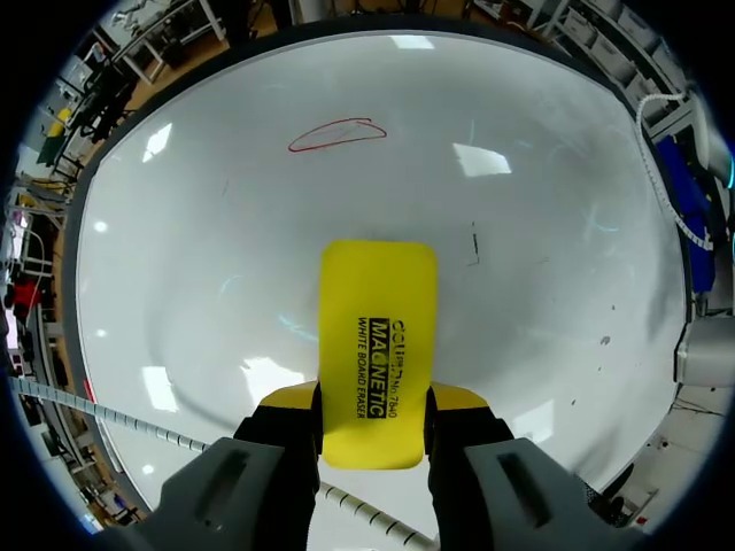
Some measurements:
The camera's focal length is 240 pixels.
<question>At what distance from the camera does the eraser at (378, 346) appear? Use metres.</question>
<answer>It's 0.090 metres away.</answer>
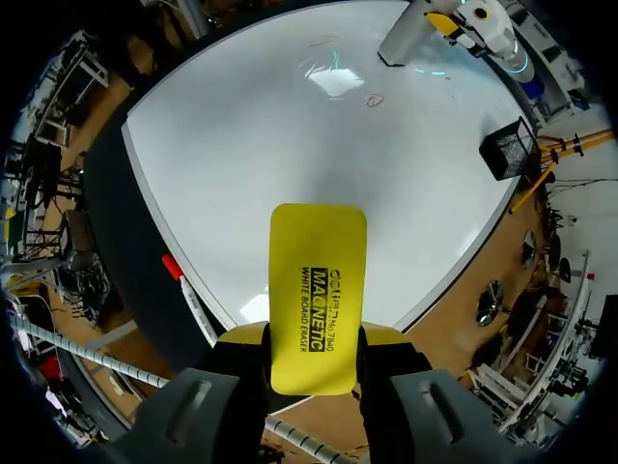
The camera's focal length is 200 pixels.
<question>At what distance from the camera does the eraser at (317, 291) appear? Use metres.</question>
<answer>It's 0.090 metres away.</answer>
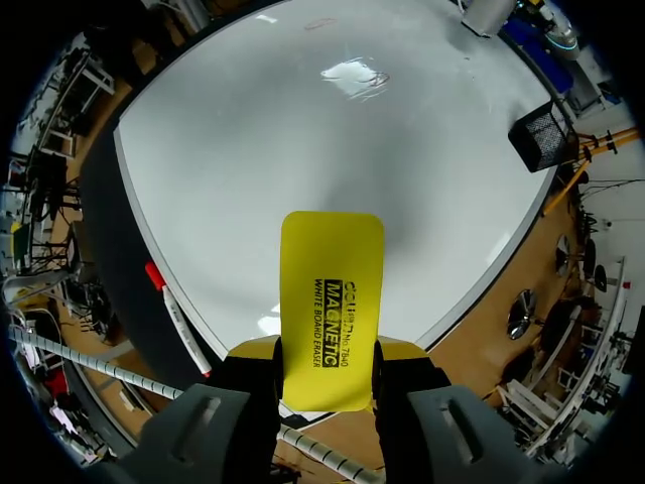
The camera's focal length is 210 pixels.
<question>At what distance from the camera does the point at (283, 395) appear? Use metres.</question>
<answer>It's 0.085 metres away.</answer>
